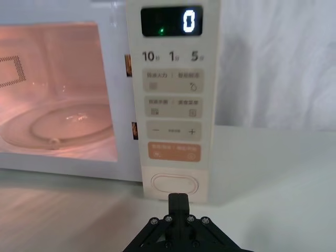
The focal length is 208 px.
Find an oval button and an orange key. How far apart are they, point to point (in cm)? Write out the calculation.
Oval button: at (175, 183), depth ≈ 25.1 cm
Orange key: at (174, 153), depth ≈ 23.1 cm
Offset in the image plane ≈ 4.0 cm
Depth offset = 25.1 - 23.1 = 2.0 cm
Total distance = sqrt(offset in the image plane^2 + depth offset^2) = sqrt(4.0^2 + 2.0^2) = 4.5 cm
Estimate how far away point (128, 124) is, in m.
0.229
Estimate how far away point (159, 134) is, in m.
0.224
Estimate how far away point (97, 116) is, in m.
0.422
